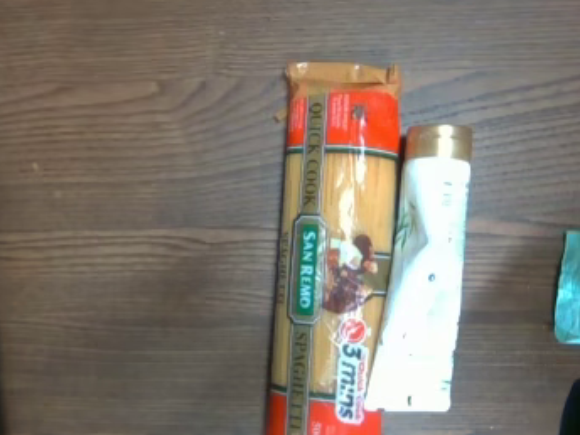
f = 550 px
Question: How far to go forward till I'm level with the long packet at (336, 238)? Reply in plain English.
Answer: 28.3 cm ahead.

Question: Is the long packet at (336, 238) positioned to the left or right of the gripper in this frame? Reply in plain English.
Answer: Pretty sure it's right.

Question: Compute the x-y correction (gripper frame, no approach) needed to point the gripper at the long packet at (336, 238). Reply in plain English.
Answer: You'd move 5.5 cm right and 11.9 cm down.

